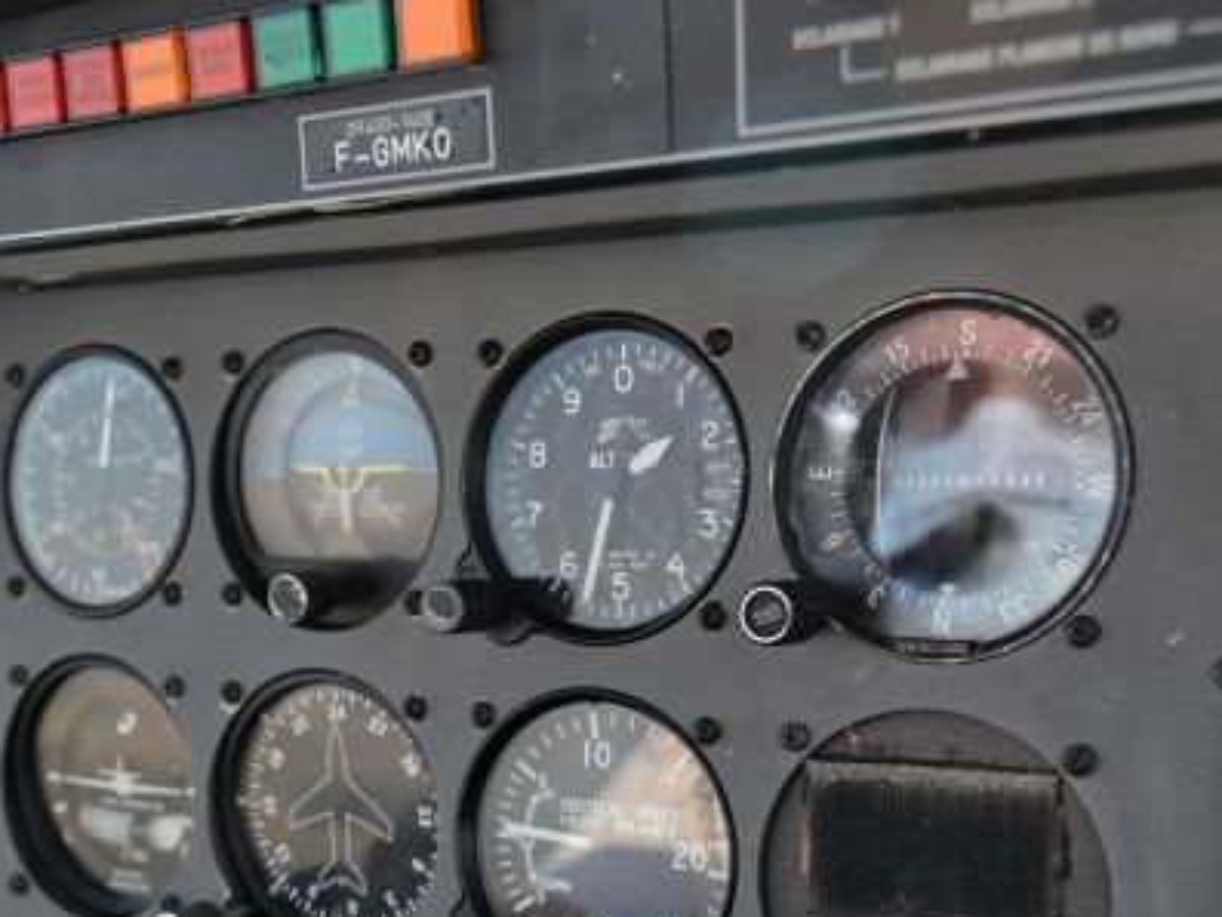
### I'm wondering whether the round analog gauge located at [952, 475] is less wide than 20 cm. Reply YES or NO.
YES.

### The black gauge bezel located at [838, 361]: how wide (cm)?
8.5 cm.

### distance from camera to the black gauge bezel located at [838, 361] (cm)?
68.5 cm.

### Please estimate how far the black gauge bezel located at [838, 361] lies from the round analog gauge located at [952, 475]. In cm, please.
3.8 cm.

